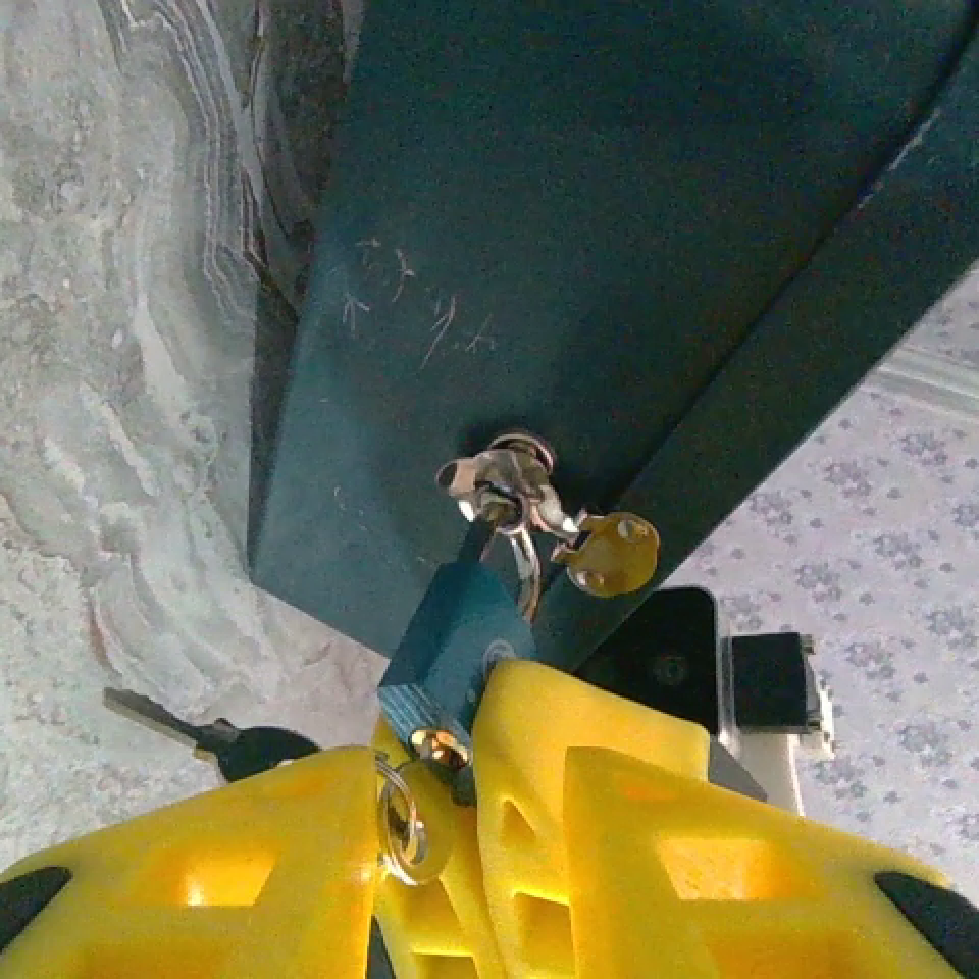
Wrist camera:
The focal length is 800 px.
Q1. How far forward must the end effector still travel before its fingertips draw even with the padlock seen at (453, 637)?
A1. Something like 0.012 meters.

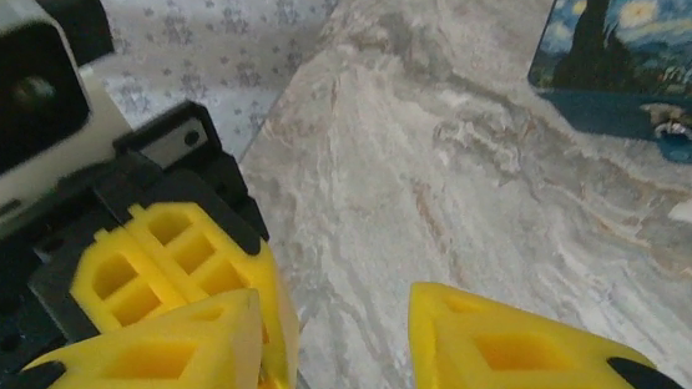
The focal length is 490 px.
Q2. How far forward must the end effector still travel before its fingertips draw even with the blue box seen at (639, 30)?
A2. Something like 0.232 meters.

